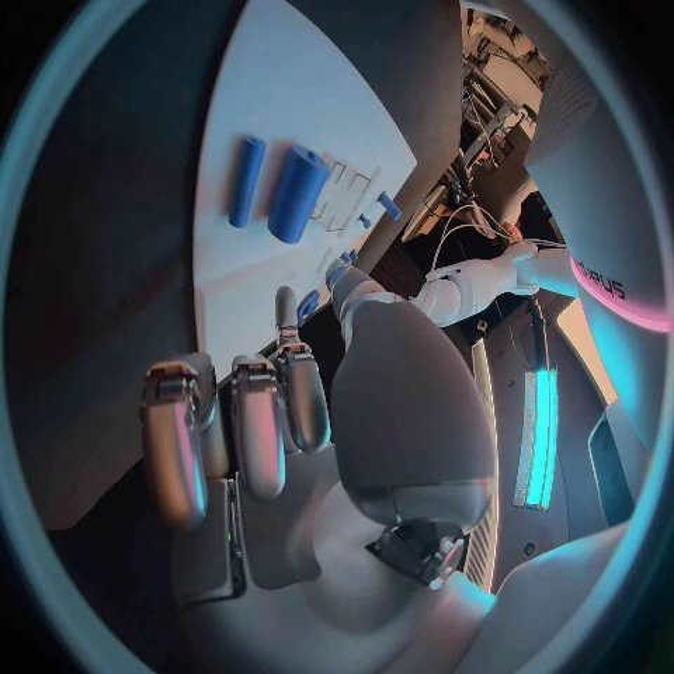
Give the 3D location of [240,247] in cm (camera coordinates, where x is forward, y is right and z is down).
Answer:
(14.5, -7.8, -6.1)

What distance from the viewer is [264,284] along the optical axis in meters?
0.218

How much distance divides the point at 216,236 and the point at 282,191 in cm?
5.5

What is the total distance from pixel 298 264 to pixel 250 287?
3.02 inches

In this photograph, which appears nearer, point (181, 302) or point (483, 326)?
point (181, 302)

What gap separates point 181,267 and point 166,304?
0.099 feet

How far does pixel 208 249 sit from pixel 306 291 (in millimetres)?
242

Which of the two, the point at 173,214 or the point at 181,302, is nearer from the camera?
the point at 173,214

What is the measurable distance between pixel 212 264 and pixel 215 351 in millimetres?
126

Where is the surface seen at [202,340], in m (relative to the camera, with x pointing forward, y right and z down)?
(0.185, -0.146, 0.004)

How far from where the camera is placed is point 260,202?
0.128 meters

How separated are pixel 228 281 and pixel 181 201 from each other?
83 millimetres

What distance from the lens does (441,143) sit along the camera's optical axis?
30.5cm

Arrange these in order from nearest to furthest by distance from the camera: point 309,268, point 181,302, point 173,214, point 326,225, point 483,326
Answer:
point 173,214
point 181,302
point 326,225
point 309,268
point 483,326

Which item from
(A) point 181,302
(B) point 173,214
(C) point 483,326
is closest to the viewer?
(B) point 173,214

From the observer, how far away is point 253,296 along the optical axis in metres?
0.216

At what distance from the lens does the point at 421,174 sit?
372 mm

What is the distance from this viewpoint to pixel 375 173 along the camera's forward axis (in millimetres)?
213

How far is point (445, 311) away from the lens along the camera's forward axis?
33.8 centimetres

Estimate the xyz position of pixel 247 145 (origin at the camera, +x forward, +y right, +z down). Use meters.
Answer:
(0.078, -0.046, -0.085)

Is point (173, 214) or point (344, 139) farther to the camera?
point (344, 139)

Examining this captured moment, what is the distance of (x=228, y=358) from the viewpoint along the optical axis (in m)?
0.272

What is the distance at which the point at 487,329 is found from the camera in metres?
2.728
